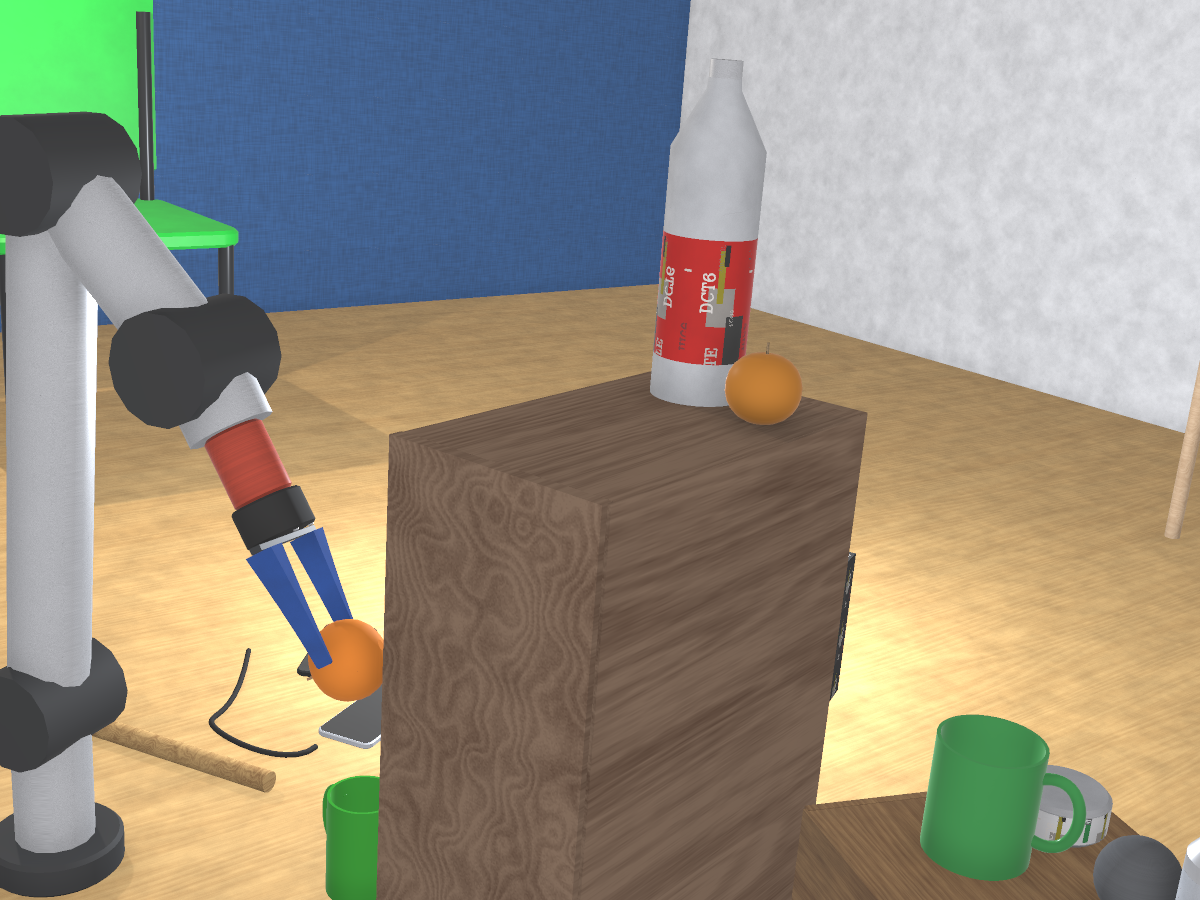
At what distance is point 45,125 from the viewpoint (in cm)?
118.0

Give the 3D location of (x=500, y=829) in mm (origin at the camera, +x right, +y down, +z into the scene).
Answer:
(-82, 314, 1157)

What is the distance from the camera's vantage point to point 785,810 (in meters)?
1.388

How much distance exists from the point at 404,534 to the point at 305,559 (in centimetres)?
15.7

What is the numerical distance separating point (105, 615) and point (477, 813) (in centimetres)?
104.7

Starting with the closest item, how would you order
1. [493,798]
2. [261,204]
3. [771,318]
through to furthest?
1. [493,798]
2. [261,204]
3. [771,318]

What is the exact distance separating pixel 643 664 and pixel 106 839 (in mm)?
668

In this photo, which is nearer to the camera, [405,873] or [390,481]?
[390,481]

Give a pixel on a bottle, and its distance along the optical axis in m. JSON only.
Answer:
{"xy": [708, 244], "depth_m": 1.261}

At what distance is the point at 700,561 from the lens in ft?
3.750

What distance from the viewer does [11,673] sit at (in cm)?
134.2

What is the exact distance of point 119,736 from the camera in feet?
5.461

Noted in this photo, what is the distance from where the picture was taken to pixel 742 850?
4.376 feet

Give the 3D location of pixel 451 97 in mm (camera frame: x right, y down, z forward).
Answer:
(-442, -1050, 4172)

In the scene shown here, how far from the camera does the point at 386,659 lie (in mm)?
1208

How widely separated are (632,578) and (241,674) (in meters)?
0.957

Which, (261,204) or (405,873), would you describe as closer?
(405,873)

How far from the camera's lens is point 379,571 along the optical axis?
88.47 inches
